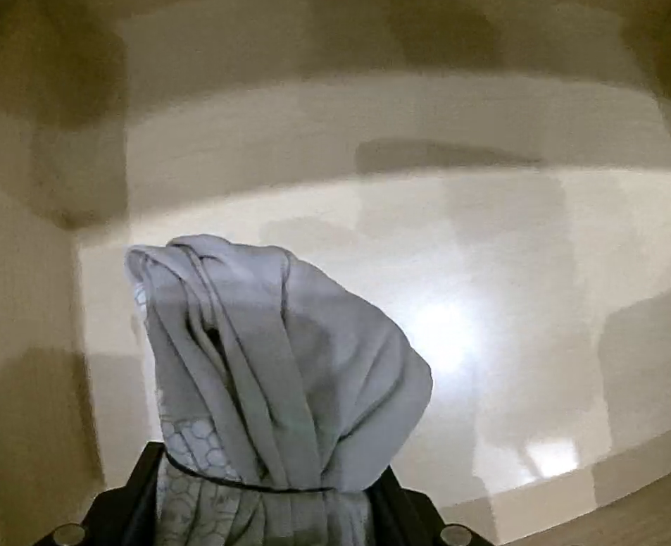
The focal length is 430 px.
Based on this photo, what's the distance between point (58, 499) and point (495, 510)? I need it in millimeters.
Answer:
172
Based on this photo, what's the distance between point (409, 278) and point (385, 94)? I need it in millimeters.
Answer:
84
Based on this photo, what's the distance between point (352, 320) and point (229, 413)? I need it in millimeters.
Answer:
35
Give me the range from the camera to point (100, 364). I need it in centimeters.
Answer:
14.9
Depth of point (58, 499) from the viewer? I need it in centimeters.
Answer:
11.4
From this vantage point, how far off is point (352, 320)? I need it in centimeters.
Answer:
10.0
